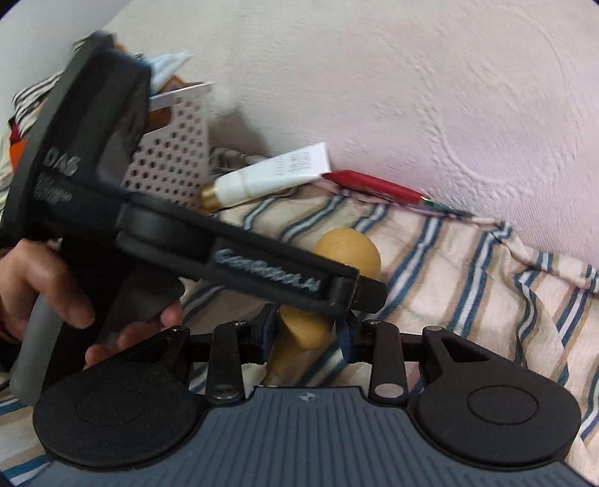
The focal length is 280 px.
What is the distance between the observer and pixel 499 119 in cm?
20.3

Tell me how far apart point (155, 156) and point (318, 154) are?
0.194m

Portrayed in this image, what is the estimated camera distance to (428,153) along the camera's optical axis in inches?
10.48

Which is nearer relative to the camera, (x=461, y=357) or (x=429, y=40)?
(x=461, y=357)

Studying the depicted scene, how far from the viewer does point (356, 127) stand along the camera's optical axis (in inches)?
12.04

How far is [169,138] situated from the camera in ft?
0.945

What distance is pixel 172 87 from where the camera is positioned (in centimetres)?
27.4

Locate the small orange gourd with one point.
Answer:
[347, 254]

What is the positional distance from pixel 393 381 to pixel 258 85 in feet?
1.368

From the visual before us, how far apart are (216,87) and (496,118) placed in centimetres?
43.2

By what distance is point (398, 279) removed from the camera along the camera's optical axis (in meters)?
0.220

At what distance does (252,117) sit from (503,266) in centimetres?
39.2

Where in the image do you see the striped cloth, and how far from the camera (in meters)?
(468,269), 0.213 meters

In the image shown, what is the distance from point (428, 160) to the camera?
0.270 metres

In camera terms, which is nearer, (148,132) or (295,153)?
(148,132)

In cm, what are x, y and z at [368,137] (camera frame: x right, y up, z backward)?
(7.4, 12.2, -30.3)

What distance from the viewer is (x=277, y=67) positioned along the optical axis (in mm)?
335

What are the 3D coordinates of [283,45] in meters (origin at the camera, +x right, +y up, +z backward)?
(-0.030, 0.275, -0.317)

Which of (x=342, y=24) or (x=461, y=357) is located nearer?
(x=461, y=357)
